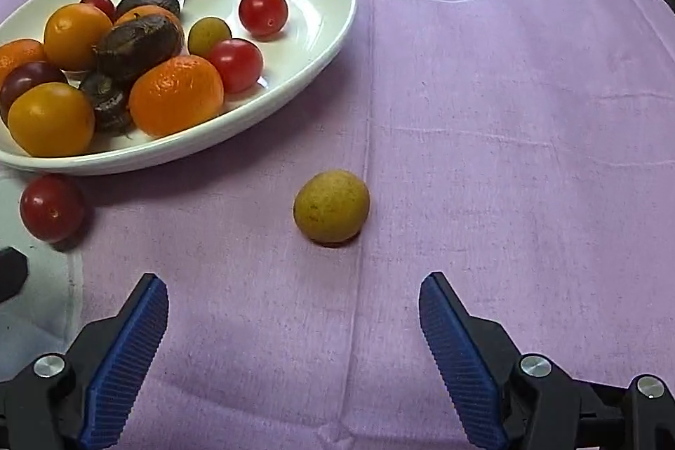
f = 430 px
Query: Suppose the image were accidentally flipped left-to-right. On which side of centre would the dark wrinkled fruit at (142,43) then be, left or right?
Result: right
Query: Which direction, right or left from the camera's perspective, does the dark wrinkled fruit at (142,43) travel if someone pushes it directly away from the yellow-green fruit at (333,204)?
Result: left
